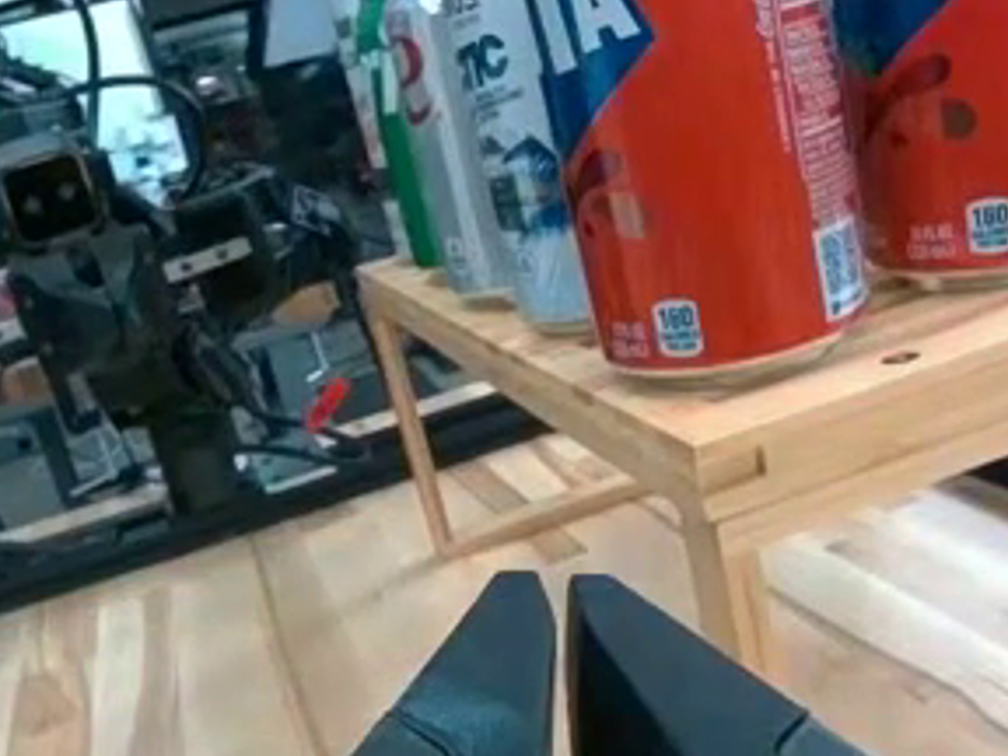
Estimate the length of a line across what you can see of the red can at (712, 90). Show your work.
Real size ≈ 6.4 cm
Edges: (550, 118), (833, 71)
Apparent size = √((833 - 550)² + (118 - 71)²) = 287 px
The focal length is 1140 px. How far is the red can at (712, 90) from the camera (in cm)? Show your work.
Distance from the camera = focal length · real size / apparent size = 1140 · 6.4 / 287 = 25.4 cm
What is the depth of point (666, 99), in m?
0.246
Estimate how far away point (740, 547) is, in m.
0.239
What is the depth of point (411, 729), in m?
0.073
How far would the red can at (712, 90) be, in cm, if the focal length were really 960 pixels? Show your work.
Distance from the camera = focal length · real size / apparent size = 960 · 6.4 / 287 = 21.4 cm
